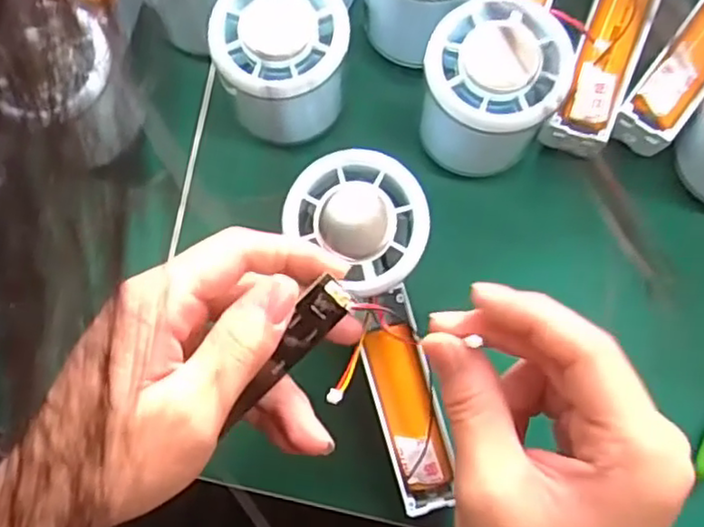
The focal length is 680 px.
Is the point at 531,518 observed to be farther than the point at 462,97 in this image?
No

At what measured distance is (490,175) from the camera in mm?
334

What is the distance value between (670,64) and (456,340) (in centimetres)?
16.0

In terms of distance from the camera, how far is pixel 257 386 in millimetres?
269

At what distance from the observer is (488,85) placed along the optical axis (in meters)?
0.281

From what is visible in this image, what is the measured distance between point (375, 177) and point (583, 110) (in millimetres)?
102

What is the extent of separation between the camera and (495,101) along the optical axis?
0.280 meters

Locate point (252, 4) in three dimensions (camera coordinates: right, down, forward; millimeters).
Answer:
(-42, -108, 290)

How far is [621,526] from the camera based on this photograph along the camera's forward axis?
0.207 meters

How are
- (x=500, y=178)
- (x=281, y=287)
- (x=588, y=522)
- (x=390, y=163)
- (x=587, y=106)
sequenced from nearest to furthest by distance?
(x=588, y=522) < (x=281, y=287) < (x=390, y=163) < (x=587, y=106) < (x=500, y=178)

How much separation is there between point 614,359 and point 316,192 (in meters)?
0.127

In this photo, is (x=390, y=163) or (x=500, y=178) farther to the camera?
(x=500, y=178)

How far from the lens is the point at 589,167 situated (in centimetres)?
33.7

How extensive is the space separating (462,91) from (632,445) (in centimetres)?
15.0

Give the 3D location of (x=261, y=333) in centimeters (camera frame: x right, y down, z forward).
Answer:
(-3.2, 2.5, 23.7)

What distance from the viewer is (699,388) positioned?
12.58 inches

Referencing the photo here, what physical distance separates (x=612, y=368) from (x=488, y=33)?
0.475 ft

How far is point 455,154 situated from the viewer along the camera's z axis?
0.326m

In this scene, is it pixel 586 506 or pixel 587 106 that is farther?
pixel 587 106

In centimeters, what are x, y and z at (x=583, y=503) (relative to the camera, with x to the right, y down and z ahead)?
(7.2, 7.5, 21.2)

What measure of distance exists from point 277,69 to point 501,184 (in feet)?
0.405

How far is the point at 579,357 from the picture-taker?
21.7cm

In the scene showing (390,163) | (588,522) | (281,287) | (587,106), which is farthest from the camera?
(587,106)
